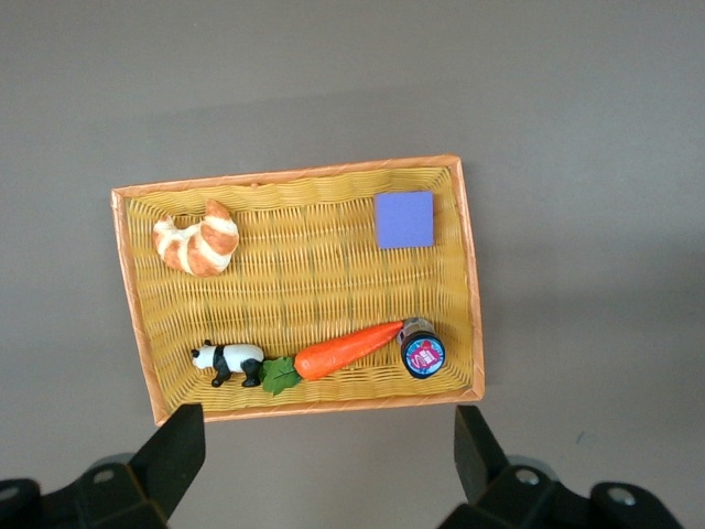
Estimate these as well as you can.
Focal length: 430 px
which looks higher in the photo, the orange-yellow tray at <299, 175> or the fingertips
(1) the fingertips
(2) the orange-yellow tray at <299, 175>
(2)
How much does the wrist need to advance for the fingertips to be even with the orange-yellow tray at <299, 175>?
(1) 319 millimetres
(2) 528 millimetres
(1)
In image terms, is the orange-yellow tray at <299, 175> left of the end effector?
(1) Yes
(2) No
(1)
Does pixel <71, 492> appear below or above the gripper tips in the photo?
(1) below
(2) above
(1)
